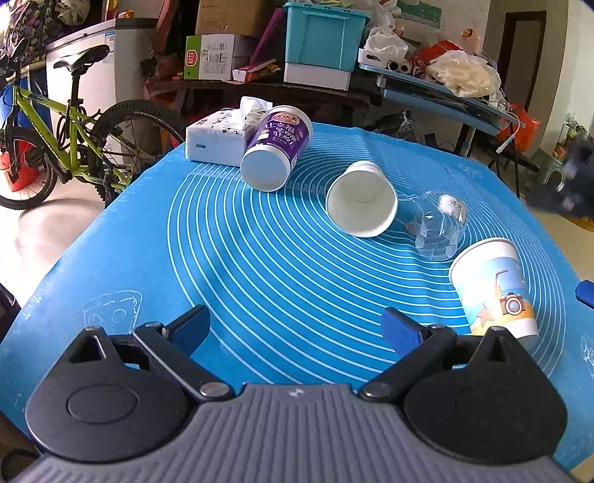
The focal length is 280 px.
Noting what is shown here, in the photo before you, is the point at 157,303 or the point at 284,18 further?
the point at 284,18

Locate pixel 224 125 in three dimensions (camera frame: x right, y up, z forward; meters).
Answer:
(-0.092, 0.149, 0.321)

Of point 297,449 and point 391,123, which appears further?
point 391,123

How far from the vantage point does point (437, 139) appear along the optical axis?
1.211 m

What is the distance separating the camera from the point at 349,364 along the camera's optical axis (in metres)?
0.157

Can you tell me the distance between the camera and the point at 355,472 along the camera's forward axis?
36 millimetres

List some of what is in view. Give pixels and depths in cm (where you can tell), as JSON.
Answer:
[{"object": "blue mat", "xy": [259, 260], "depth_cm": 22.0}, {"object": "tissue pack", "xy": [219, 136], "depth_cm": 32.1}, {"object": "purple cup", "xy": [276, 147], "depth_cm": 27.7}, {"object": "clear plastic cup", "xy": [440, 228]}, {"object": "white paper cup", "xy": [362, 200], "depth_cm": 24.5}, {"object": "camera-print cup", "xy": [493, 288], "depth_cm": 16.0}]

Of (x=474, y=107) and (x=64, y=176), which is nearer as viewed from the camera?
(x=64, y=176)

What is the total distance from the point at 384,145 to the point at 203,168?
1.157 feet

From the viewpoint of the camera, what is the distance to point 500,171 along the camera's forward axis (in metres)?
1.583

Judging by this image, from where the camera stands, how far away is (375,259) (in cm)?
23.8

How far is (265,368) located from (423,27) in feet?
4.893

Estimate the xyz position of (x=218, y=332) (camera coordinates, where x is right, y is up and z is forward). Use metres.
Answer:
(-0.050, -0.056, 0.165)

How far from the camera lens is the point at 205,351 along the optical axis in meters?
0.153

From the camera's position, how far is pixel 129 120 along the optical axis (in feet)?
2.123

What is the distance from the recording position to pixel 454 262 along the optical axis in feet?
0.646

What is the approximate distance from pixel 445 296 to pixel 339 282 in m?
0.096

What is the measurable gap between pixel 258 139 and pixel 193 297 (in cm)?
18.5
